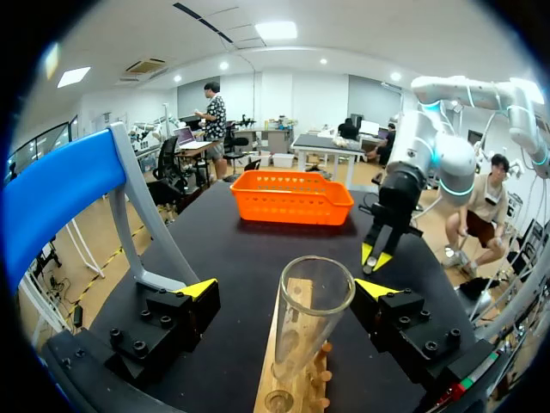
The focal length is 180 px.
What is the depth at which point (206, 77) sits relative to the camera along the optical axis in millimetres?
3944

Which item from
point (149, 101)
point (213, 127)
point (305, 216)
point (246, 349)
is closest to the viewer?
point (246, 349)

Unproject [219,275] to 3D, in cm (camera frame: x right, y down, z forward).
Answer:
(-11.4, 10.7, 29.8)

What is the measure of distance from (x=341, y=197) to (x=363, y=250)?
222 mm

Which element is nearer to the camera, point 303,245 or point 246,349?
point 246,349

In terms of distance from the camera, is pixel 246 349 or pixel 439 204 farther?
pixel 439 204

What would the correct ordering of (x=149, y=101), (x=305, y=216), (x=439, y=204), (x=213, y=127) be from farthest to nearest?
(x=149, y=101) → (x=439, y=204) → (x=213, y=127) → (x=305, y=216)

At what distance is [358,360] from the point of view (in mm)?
167

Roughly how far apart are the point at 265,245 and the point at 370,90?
564.4 centimetres

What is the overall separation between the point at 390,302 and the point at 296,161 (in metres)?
4.050

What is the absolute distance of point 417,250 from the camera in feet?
1.160

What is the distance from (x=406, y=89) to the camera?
3.587 meters

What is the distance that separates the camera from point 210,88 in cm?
204.1

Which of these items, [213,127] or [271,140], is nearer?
[213,127]

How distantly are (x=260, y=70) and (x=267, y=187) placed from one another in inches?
208.94

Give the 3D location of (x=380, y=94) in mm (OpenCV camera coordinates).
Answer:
(2799, -3508, 3874)

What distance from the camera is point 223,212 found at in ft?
1.596

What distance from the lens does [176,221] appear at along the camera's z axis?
0.438m

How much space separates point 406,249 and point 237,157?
7.932 feet

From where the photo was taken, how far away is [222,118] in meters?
2.221

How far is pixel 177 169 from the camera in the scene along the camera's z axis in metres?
1.517

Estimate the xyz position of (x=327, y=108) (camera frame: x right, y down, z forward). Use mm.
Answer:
(1223, -2944, 4331)

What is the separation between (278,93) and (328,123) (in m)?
1.610
